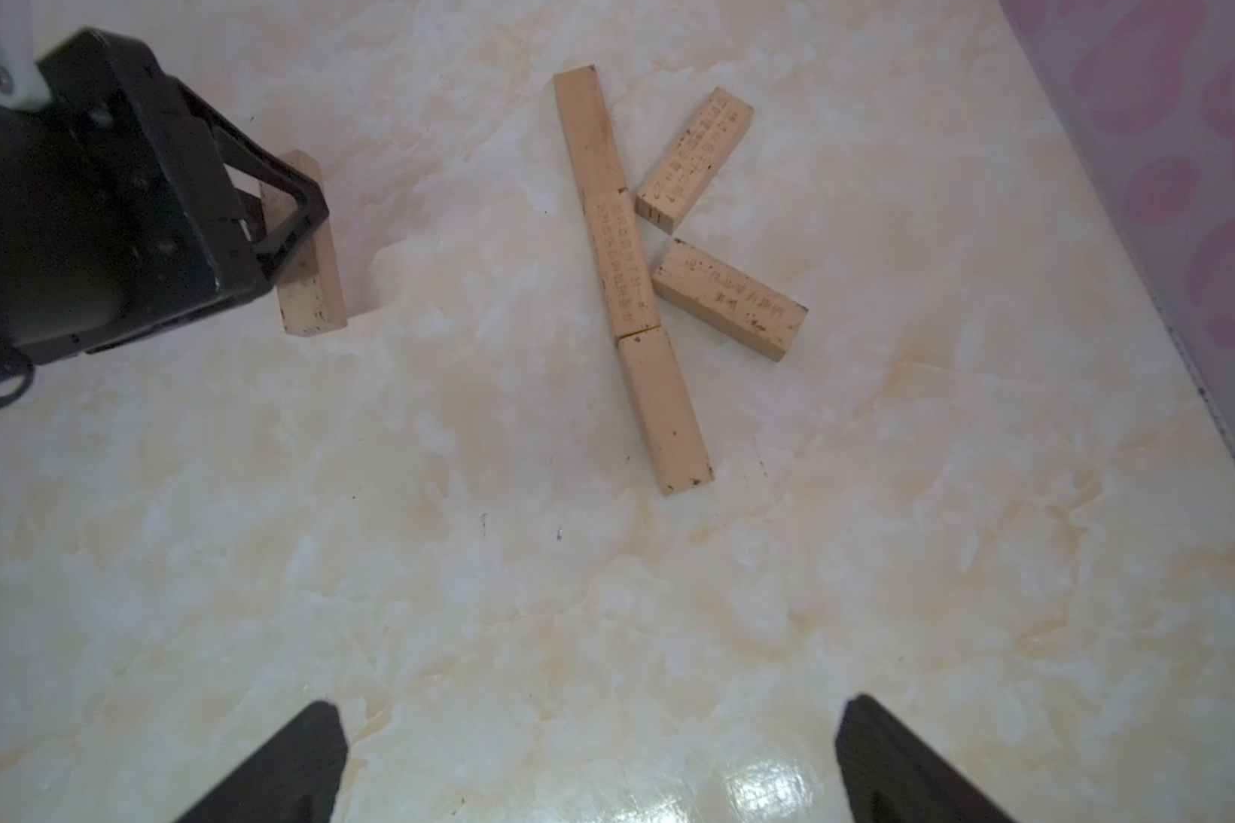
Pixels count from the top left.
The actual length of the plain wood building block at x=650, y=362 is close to 75 millimetres.
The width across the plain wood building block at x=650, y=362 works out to 26 millimetres.
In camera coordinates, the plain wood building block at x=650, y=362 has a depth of 249 millimetres.
